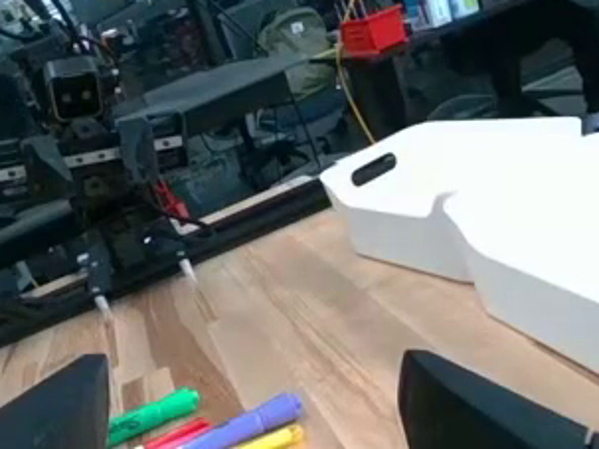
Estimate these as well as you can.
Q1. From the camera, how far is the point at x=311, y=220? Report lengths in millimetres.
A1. 762 mm

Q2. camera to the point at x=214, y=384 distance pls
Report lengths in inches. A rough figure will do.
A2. 19 in

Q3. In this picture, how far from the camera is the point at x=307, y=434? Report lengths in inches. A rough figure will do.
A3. 15 in

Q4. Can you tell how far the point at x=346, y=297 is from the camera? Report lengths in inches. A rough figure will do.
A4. 22 in

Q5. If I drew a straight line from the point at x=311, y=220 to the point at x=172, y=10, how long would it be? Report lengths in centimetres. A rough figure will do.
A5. 248 cm

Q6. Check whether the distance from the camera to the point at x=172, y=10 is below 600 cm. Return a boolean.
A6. True

